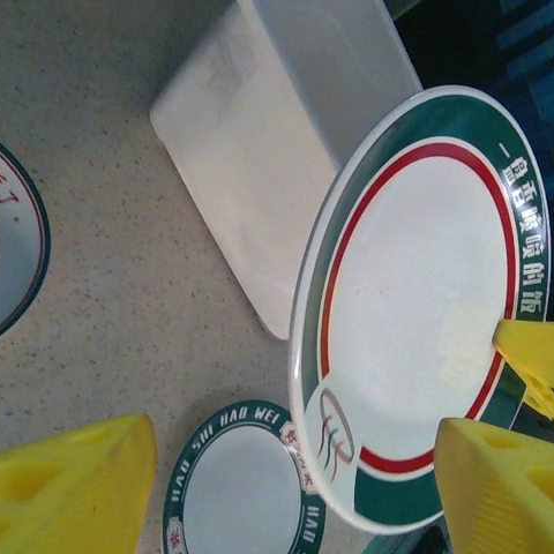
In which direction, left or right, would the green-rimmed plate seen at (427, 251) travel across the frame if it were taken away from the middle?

Right.

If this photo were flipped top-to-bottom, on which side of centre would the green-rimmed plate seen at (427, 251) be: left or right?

Right.

